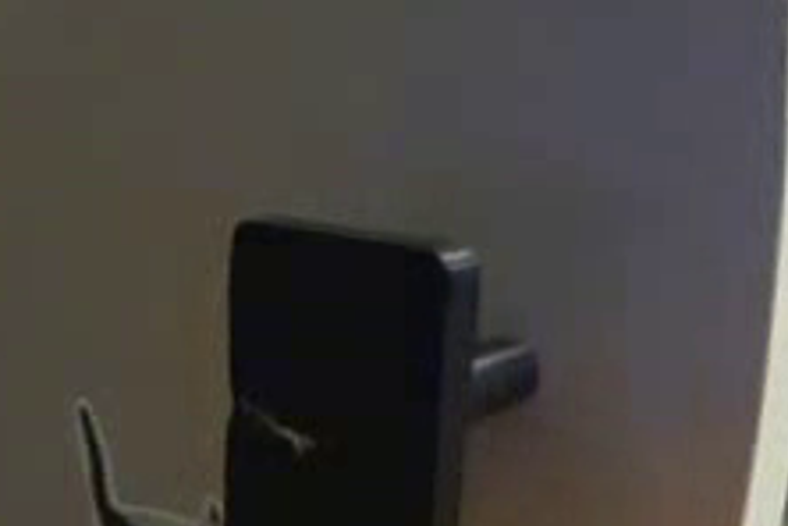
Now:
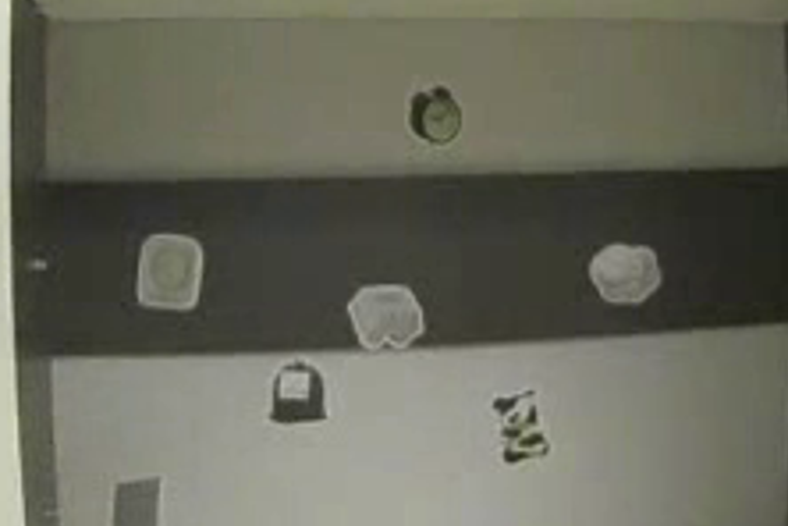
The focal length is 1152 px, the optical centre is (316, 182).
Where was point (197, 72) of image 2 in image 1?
out of view
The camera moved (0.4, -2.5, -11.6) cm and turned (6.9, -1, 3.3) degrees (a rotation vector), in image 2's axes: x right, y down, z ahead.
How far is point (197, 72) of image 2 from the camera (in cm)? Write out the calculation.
Match in image 1: out of view, so can't triangulate
Depth by eye ~ 71.4 cm
